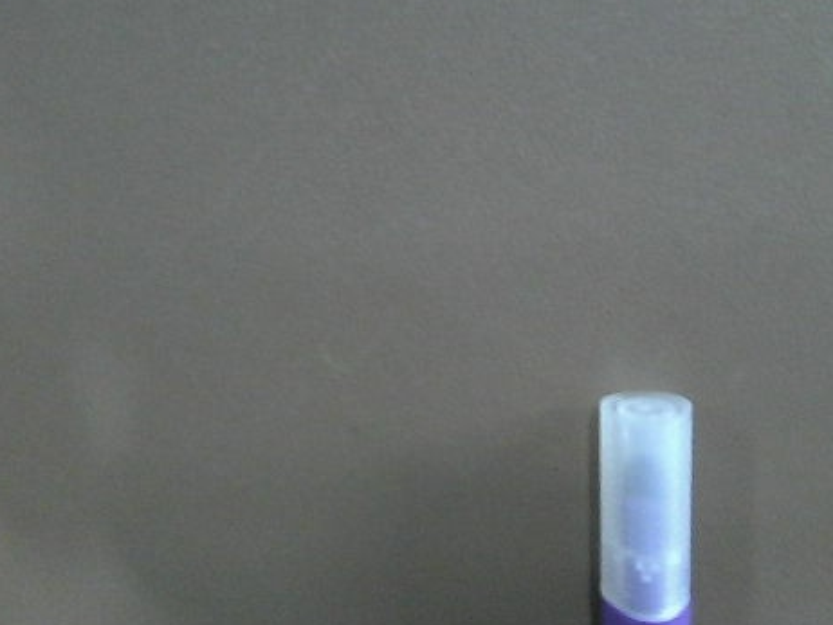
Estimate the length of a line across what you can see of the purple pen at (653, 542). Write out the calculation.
Physical size ~ 1.5 cm
Edge pixels: (601, 542), (689, 542)
Apparent size = 689 - 601 = 88 px
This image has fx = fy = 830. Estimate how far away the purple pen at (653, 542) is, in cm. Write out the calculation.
Depth = focal length * physical size / apparent size = 830 * 1.5 / 88 = 14.1 cm
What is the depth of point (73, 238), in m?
0.147
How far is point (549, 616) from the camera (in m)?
0.156
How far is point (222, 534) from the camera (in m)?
0.154
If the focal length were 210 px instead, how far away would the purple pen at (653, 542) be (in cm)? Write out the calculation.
Depth = focal length * physical size / apparent size = 210 * 1.5 / 88 = 3.6 cm
